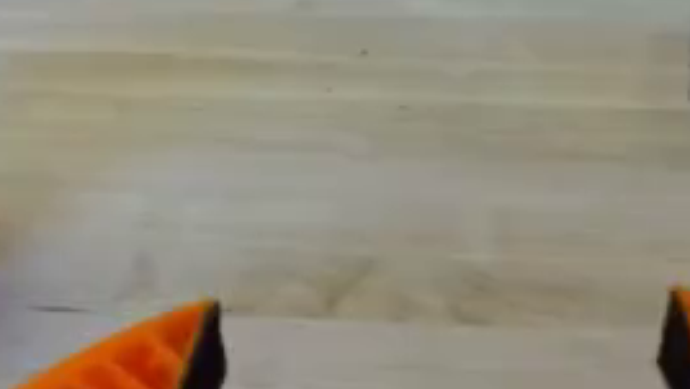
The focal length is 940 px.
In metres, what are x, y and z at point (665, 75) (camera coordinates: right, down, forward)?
(0.218, -0.080, 0.630)

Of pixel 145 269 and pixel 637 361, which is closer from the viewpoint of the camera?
pixel 637 361

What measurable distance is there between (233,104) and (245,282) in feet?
0.52

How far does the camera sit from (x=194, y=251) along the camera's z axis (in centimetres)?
55.4

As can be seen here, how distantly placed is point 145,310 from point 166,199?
0.09 metres

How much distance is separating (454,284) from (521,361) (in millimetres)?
63

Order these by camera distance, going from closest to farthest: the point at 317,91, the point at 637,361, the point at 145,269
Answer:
the point at 637,361 < the point at 145,269 < the point at 317,91

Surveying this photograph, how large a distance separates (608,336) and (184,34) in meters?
0.39

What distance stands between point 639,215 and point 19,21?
18.70 inches

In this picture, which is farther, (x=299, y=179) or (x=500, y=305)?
(x=299, y=179)

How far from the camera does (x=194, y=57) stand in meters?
0.69

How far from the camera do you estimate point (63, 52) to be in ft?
2.30

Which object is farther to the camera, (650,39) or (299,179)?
(650,39)

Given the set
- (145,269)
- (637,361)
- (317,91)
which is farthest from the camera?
(317,91)

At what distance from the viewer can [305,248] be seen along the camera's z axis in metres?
0.55

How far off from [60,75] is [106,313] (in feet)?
0.74

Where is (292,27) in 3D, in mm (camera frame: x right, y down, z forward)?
(-37, -121, 702)

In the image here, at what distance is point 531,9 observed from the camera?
695 mm

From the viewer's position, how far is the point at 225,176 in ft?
1.96

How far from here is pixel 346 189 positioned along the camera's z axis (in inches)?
22.81

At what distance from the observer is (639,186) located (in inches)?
21.96

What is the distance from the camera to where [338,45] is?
0.68 metres

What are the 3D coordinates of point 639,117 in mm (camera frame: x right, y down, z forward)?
(192, -50, 603)
